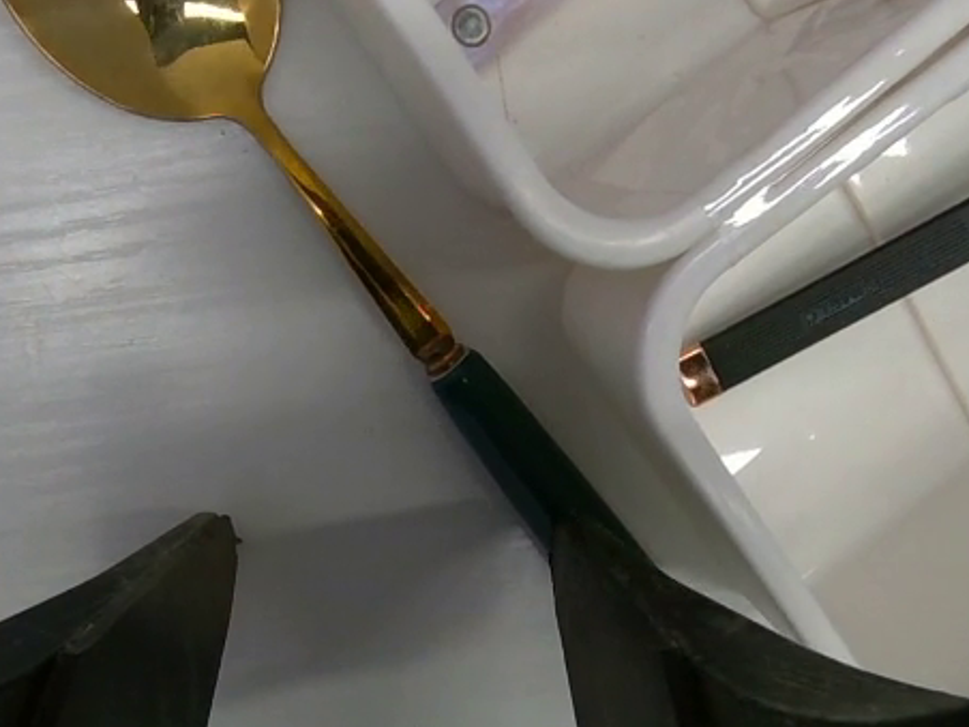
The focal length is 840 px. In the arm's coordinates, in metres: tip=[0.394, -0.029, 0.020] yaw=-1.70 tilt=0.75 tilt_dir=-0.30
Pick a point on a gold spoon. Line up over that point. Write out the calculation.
Gold spoon: at (153, 5)
Spot straight below the gripper: (385, 516)
Offset right in the image ≈ -0.036 m
Offset up in the image ≈ 0.085 m
Image right, in the arm's axes = (cos(yaw), sin(yaw)) = (cos(-1.70), sin(-1.70)) = (-0.129, -0.992)
Image up, in the arm's axes = (-sin(yaw), cos(yaw)) = (0.992, -0.129)
Move = offset right × image right + offset up × image up = -0.036 × (-0.129, -0.992) + 0.085 × (0.992, -0.129) = (0.089, 0.025) m
Goal = tip + move = (0.394, -0.029) + (0.089, 0.025) = (0.483, -0.004) m
Length of the move = √(0.089² + 0.025²) = 0.092 m
Lined up already (within 0.02 m)? 0.092 ≥ 0.02, so no
